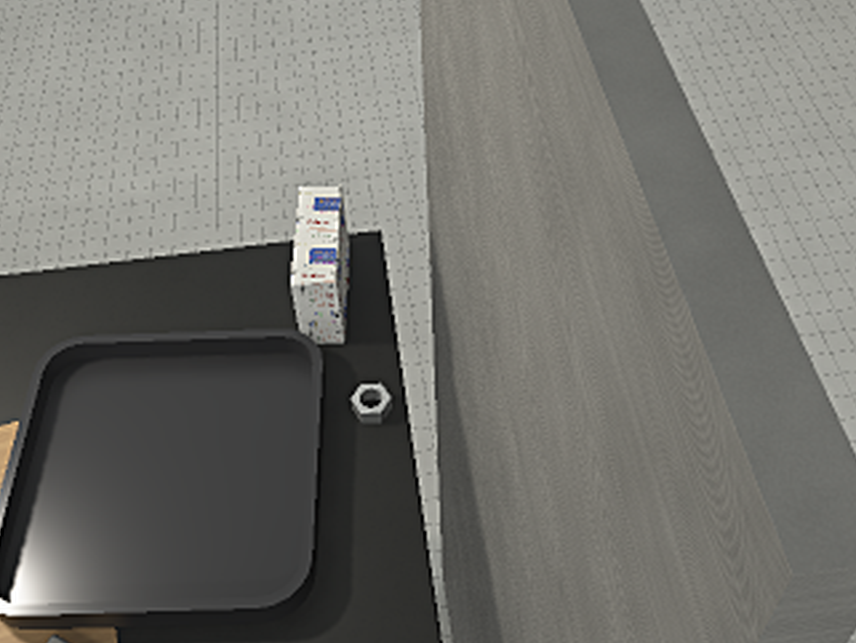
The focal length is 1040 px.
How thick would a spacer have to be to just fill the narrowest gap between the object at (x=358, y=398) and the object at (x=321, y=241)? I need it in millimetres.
~51mm
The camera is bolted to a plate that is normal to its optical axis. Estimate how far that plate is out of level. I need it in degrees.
~38 degrees
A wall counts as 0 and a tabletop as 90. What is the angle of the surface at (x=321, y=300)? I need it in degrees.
~0 degrees
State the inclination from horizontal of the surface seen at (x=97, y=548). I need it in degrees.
~0 degrees
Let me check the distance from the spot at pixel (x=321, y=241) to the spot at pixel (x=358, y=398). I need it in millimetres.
~123mm
